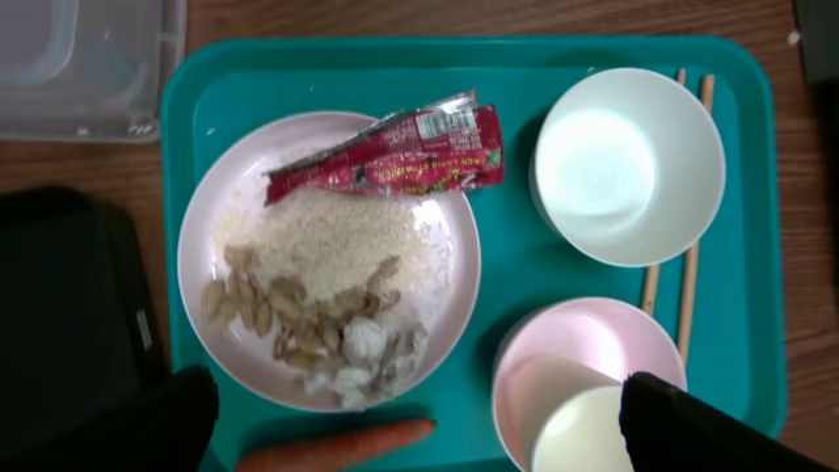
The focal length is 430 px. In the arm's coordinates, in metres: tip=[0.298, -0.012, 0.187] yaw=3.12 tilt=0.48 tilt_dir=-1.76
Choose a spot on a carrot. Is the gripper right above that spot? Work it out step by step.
Carrot: at (333, 452)
Where the gripper would land: (395, 293)
Gap right in the image: about -0.038 m
Gap up in the image: about -0.099 m
Image right, in the arm's axes = (cos(yaw), sin(yaw)) = (cos(3.12), sin(3.12)) = (-1.000, 0.022)
Image up, in the arm's axes = (-sin(yaw), cos(yaw)) = (-0.022, -1.000)
Move = gap right * image right + gap up * image up = -0.038 * (-1.000, 0.022) + (-0.099) * (-0.022, -1.000) = (0.040, 0.098) m
Target = tip + move = (0.298, -0.012) + (0.040, 0.098) = (0.338, 0.086) m
Length of the move = sqrt(0.040^2 + 0.098^2) = 0.106 m
Lined up (within 0.02 m)? 0.106 >= 0.02, so no
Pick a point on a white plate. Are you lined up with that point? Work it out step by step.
White plate: at (226, 203)
Where the gripper would land: (395, 293)
Gap right in the image: about -0.108 m
Gap up in the image: about 0.057 m
Image right, in the arm's axes = (cos(yaw), sin(yaw)) = (cos(3.12), sin(3.12)) = (-1.000, 0.022)
Image up, in the arm's axes = (-sin(yaw), cos(yaw)) = (-0.022, -1.000)
Move = gap right * image right + gap up * image up = -0.108 * (-1.000, 0.022) + 0.057 * (-0.022, -1.000) = (0.107, -0.059) m
Target = tip + move = (0.298, -0.012) + (0.107, -0.059) = (0.405, -0.071) m
Length of the move = sqrt(0.107^2 + (-0.059)^2) = 0.122 m
Lined up (within 0.02 m)? 0.122 >= 0.02, so no
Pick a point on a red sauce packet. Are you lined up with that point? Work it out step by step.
Red sauce packet: at (429, 151)
Where the gripper would land: (395, 293)
Gap right in the image: about 0.017 m
Gap up in the image: about 0.084 m
Image right, in the arm's axes = (cos(yaw), sin(yaw)) = (cos(3.12), sin(3.12)) = (-1.000, 0.022)
Image up, in the arm's axes = (-sin(yaw), cos(yaw)) = (-0.022, -1.000)
Move = gap right * image right + gap up * image up = 0.017 * (-1.000, 0.022) + 0.084 * (-0.022, -1.000) = (-0.019, -0.084) m
Target = tip + move = (0.298, -0.012) + (-0.019, -0.084) = (0.279, -0.096) m
Length of the move = sqrt((-0.019)^2 + (-0.084)^2) = 0.086 m
Lined up (within 0.02 m)? 0.086 >= 0.02, so no
